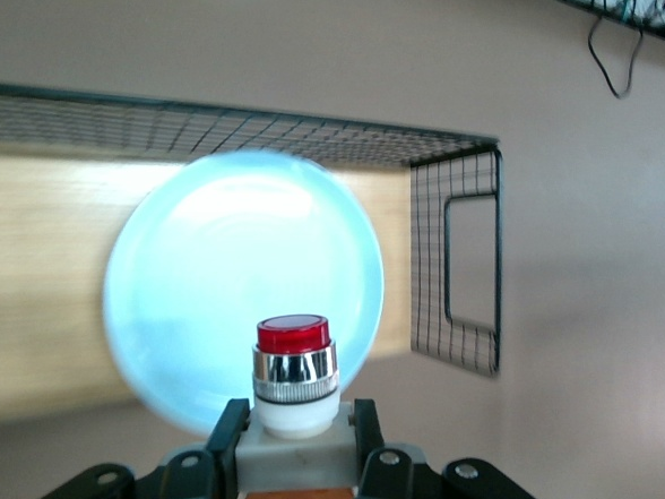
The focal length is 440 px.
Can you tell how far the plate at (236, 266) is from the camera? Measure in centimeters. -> 30.4 cm
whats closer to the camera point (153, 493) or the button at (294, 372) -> point (153, 493)
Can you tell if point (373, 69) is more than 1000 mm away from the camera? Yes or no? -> no
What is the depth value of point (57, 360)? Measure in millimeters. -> 283 mm
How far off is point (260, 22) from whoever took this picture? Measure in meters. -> 0.445 m
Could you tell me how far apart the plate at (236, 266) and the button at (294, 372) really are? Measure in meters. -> 0.181 m
